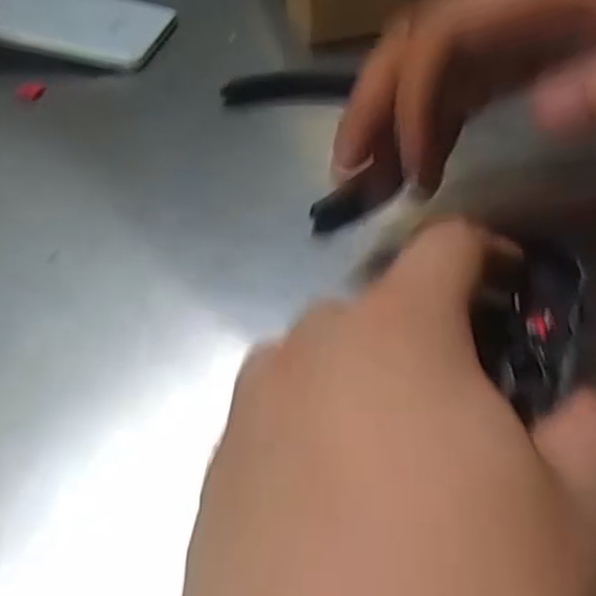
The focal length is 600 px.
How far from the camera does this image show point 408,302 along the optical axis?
0.134 metres

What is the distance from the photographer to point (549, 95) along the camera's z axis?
17.6 cm

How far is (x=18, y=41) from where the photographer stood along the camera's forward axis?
0.369 metres

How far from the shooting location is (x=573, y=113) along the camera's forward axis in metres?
0.175

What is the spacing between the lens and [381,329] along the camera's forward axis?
126mm

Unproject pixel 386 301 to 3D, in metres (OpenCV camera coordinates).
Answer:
(0.019, 0.001, 0.134)

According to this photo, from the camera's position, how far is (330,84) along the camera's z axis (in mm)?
333

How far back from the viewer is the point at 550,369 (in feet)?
0.549

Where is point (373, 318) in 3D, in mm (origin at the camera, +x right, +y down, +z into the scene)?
(16, 4, 129)

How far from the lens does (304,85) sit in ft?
1.092

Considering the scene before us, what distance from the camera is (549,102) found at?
6.93 inches
